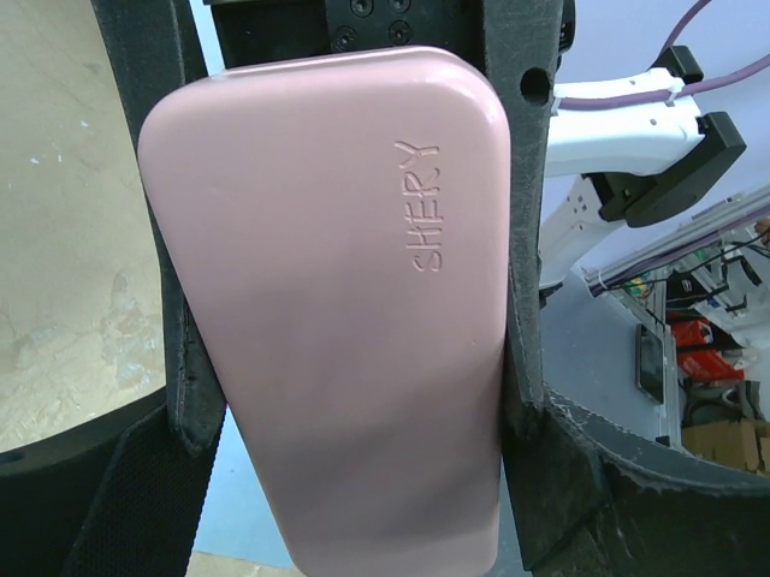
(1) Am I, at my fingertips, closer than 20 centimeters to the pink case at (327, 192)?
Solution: yes
